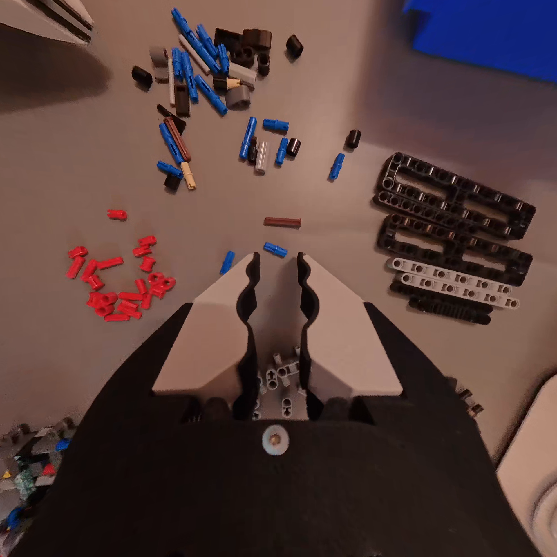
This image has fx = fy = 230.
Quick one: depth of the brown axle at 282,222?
15.3 cm.
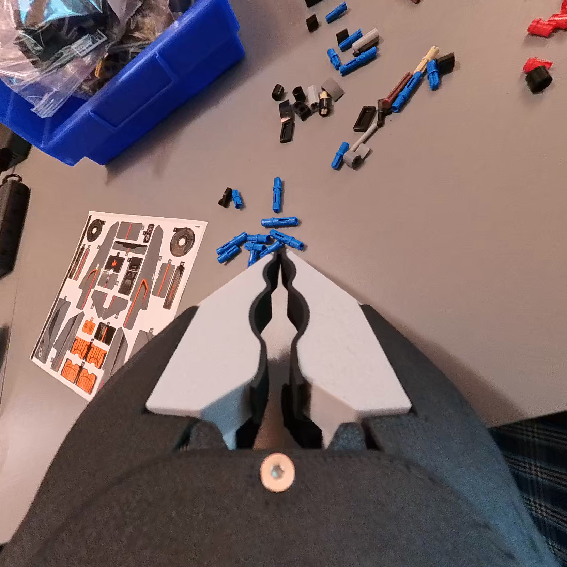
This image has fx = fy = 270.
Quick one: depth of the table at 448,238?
13.0 cm.
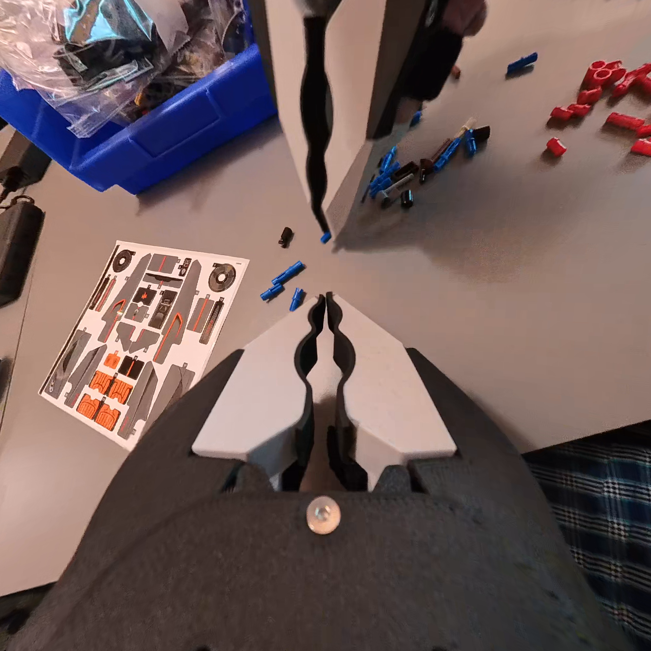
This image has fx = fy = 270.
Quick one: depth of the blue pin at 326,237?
17.6 cm.
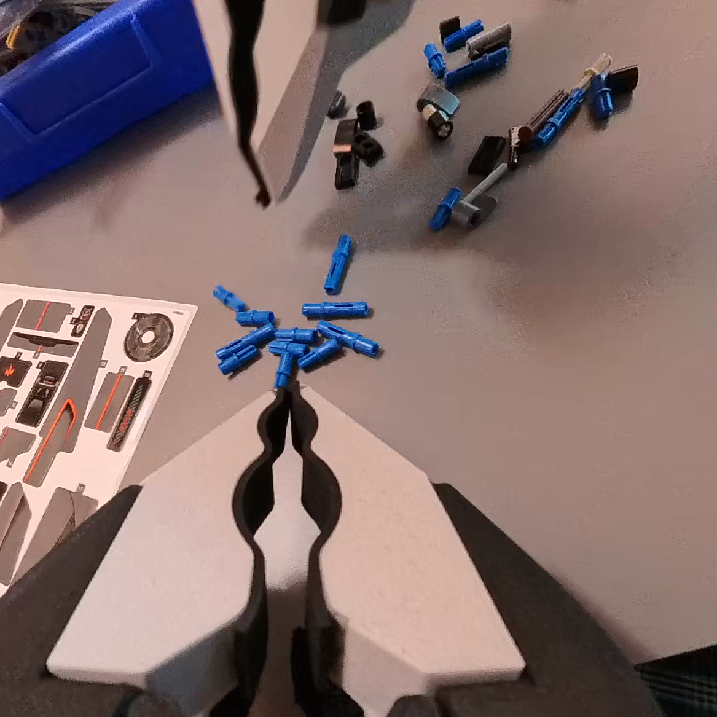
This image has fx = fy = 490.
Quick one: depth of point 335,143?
22.8 cm.
